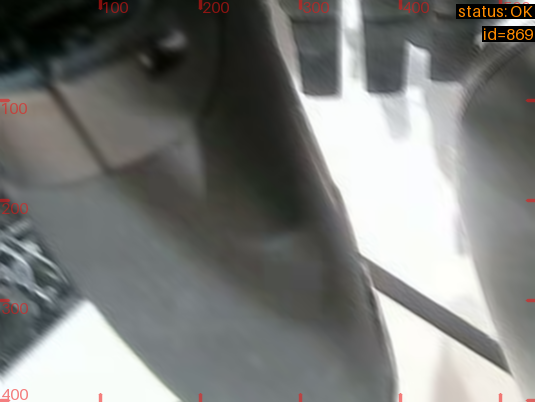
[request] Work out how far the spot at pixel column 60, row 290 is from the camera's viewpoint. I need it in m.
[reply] 0.562
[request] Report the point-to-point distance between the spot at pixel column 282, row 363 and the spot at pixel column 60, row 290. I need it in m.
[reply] 0.539
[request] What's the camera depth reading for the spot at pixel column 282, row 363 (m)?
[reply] 0.065
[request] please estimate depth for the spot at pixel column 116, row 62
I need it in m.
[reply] 0.044
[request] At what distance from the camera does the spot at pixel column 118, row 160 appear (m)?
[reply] 0.047
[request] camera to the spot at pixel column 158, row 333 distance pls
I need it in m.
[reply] 0.060
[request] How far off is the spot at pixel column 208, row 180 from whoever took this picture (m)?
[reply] 0.050
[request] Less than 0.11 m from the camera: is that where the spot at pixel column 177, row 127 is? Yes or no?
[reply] yes
